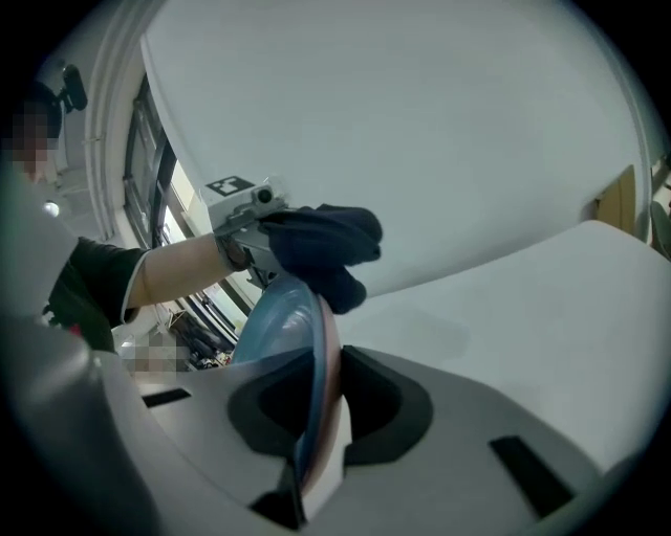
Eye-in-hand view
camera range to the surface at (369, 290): 59.4 cm
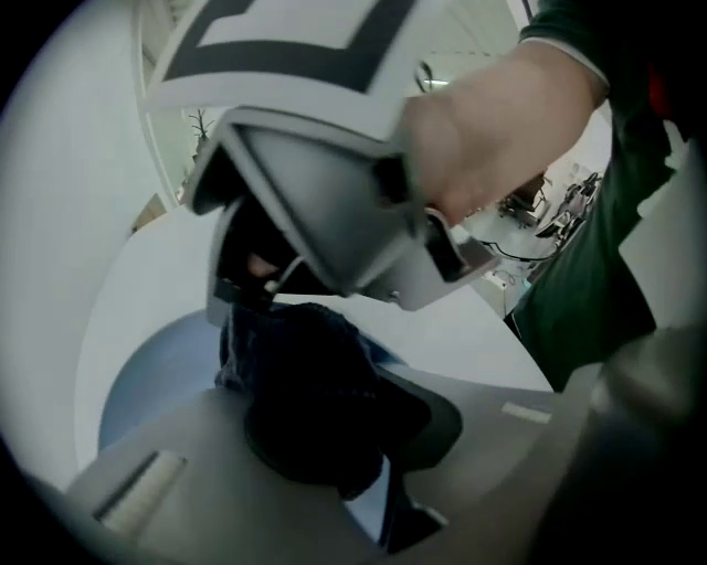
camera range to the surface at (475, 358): 13.1 cm
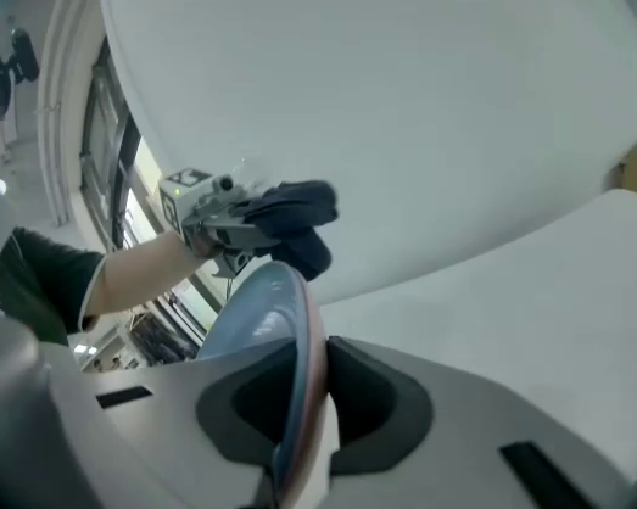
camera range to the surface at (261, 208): 17.7 cm
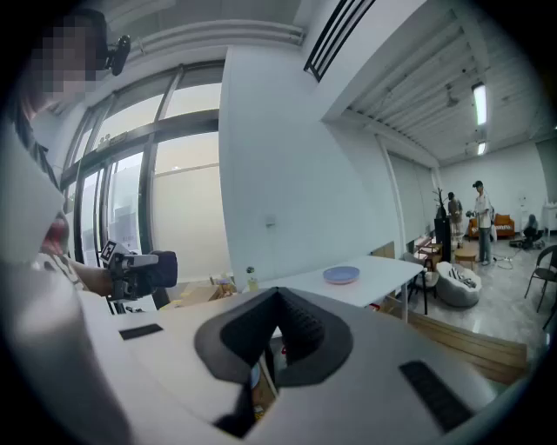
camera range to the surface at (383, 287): 55.5 cm
